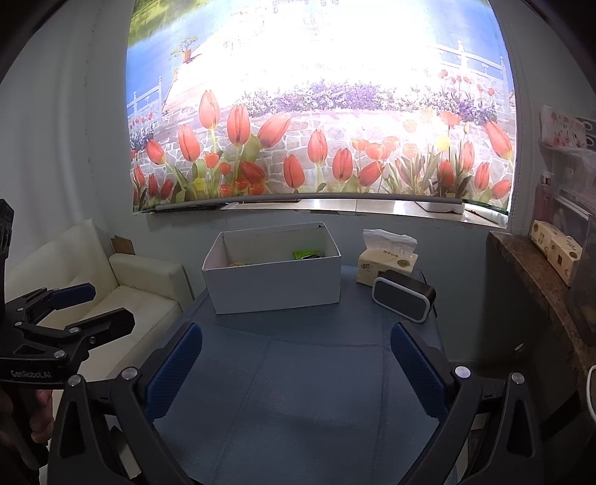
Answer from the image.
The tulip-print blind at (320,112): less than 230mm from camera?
No.
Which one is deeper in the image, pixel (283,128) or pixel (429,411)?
pixel (283,128)
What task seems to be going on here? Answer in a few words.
Possibly handling items on a table with grippers
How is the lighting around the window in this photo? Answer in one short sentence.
Bright light coming through the window blind washes out its upper middle part.
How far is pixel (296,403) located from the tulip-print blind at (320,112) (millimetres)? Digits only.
671
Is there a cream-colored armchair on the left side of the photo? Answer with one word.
Yes
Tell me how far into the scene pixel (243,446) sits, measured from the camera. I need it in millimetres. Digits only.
238
